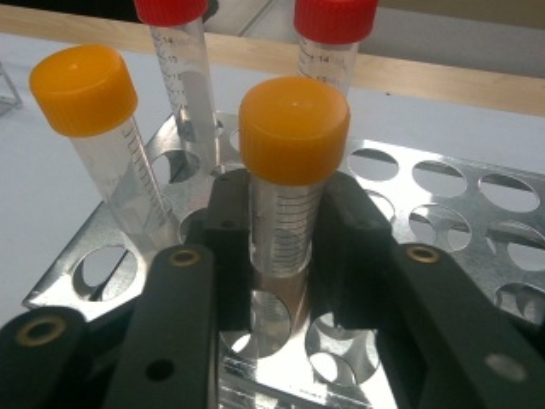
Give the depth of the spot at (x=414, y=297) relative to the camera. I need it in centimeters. Roughly 6.3 cm
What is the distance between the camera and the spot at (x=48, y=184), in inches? Roughly 9.0 in
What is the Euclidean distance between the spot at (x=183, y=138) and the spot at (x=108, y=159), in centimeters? Roughly 5.8 cm
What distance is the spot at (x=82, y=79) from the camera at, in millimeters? Roughly 76 mm
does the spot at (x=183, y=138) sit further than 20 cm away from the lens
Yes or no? No
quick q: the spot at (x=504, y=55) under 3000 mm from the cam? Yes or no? Yes
